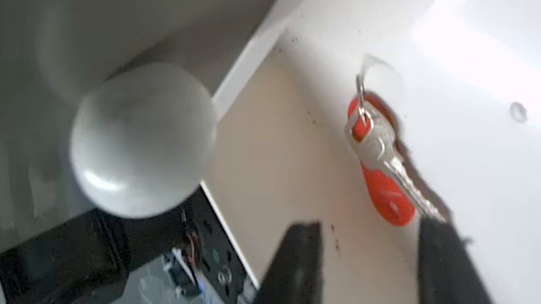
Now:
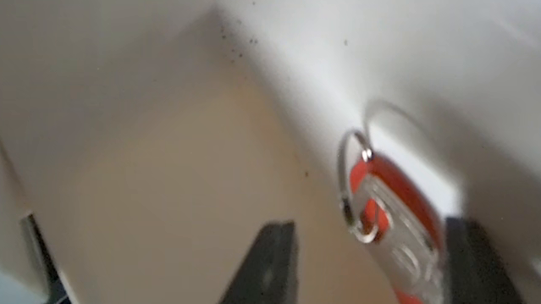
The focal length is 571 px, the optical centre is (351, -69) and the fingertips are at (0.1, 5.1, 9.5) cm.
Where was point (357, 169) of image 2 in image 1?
[354, 101]
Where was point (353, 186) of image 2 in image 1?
[349, 113]
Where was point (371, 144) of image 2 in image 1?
[365, 84]
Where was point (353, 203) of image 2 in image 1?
[348, 124]
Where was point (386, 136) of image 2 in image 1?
[374, 80]
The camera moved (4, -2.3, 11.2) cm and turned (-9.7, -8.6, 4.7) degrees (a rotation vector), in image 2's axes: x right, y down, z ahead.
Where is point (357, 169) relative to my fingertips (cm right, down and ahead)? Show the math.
Match in image 1: (354, 101)
Lens distortion: small
With the camera's turn undone = (354, 101) rotated by (9.7, 8.6, -4.7) degrees = (449, -3)
Shift in y = -3 - 169 = -172 px
Pixels from centre = -3 - (-69) = 66 px
Depth = (focal length * move down - pixels from centre * move ahead) / shift = (571 * (-2.3) - 66 * 11.2) / (-172) = (-1313.3 - 739.2) / (-172) = -2052.5 / (-172) = 11.9 cm
Right of the camera: about 0.1 cm
Down from the camera: about 4.7 cm
From the fingertips = (right, down, depth) - fingertips = (0.1, 4.7, 11.9) - (0.1, 5.1, 9.5) = (0.0, -0.4, 2.4) cm
Between the fingers? no
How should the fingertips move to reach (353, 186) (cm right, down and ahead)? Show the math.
Match in image 1: (349, 113)
Lens distortion: small
With the camera's turn undone = (349, 113) rotated by (9.7, 8.6, -4.7) degrees = (445, 9)
Shift in y = 9 - 186 = -177 px
Pixels from centre = 9 - (-69) = 78 px
Depth = (focal length * move down - pixels from centre * move ahead) / shift = (571 * (-2.3) - 78 * 11.2) / (-177) = (-1313.3 - 873.6) / (-177) = -2186.9 / (-177) = 12.4 cm
Right of the camera: about 0.0 cm
Down from the camera: about 5.2 cm
From the fingertips = (right, down, depth) - fingertips = (0.0, 5.2, 12.4) - (0.1, 5.1, 9.5) = (-0.1, 0.1, 2.9) cm
Between the fingers? no
